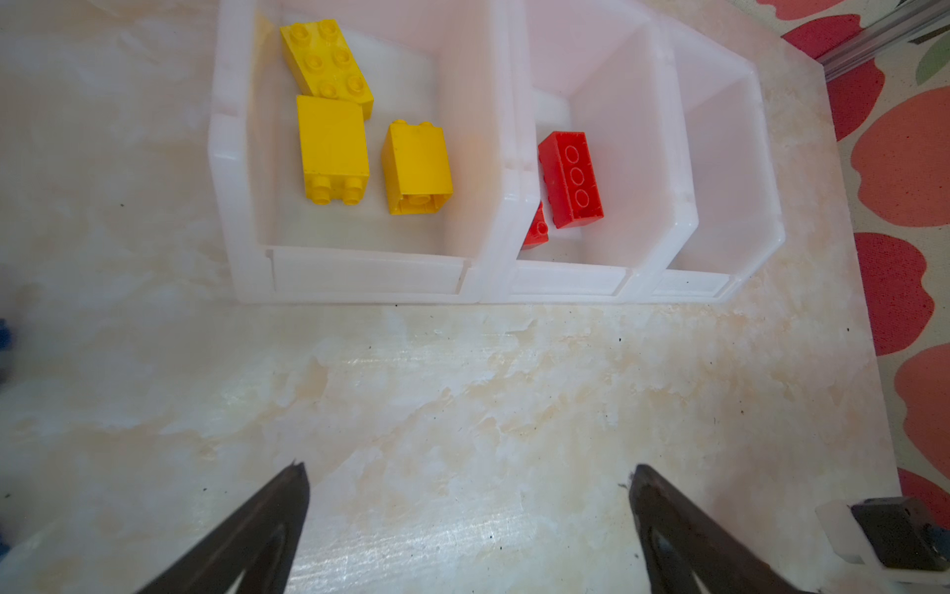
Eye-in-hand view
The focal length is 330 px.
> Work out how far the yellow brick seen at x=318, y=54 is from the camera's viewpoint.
18.2 cm
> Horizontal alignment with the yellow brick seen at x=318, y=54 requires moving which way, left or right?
left
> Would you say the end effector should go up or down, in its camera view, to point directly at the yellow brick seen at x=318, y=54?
up
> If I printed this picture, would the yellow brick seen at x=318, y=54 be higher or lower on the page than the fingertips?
higher
